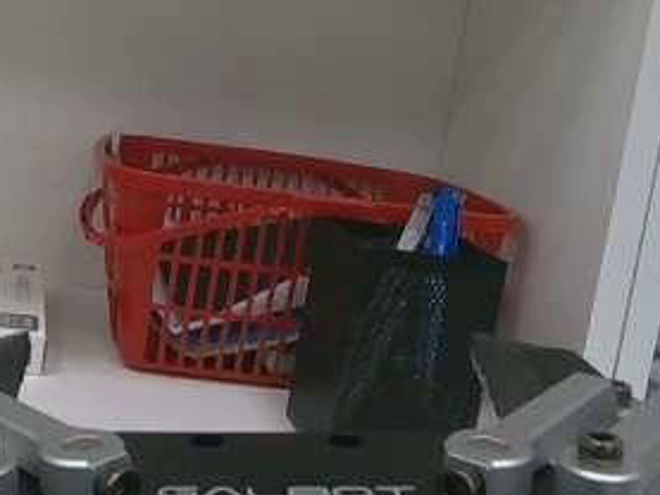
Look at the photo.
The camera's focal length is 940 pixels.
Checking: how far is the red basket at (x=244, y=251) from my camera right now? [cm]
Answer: 50.9 cm
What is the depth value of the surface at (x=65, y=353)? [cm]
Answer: 53.2 cm
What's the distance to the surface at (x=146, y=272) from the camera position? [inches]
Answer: 19.8 in
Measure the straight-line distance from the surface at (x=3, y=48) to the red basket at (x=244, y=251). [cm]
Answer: 25.1 cm
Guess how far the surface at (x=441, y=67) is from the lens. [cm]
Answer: 69.6 cm
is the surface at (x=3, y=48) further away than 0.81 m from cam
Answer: no
